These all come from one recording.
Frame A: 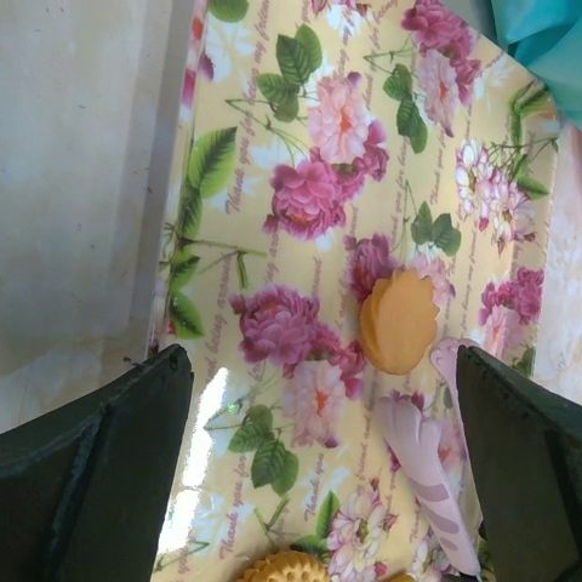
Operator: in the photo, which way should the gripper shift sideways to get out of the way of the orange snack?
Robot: left
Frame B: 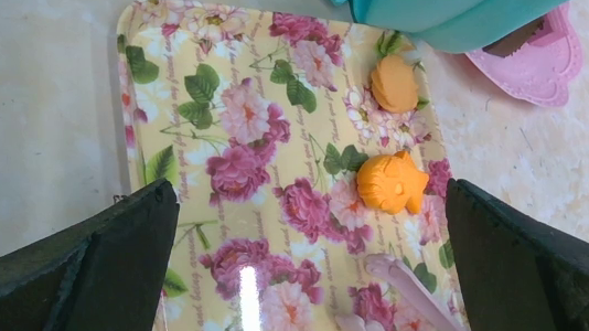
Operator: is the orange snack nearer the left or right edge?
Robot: right
